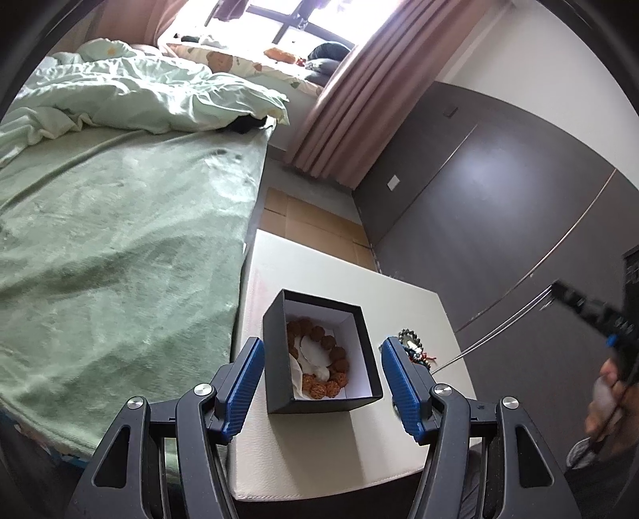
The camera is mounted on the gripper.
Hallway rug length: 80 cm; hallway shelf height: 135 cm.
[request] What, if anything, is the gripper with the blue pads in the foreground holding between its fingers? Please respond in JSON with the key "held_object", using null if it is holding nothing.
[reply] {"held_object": null}
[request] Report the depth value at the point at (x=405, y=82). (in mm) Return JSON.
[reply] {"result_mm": 1188}
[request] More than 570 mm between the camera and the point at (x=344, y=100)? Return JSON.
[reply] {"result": true}
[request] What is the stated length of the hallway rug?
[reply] The stated length of the hallway rug is 80 cm.
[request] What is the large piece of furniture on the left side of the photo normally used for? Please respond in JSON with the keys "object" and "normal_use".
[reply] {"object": "bed", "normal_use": "sleeping or resting"}
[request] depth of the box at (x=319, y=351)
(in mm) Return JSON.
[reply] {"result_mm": 288}
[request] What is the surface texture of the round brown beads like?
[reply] The round brown beads have a rough, bumpy surface.
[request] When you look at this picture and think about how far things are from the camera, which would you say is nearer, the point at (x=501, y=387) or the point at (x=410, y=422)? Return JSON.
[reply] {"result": "point at (x=410, y=422)"}
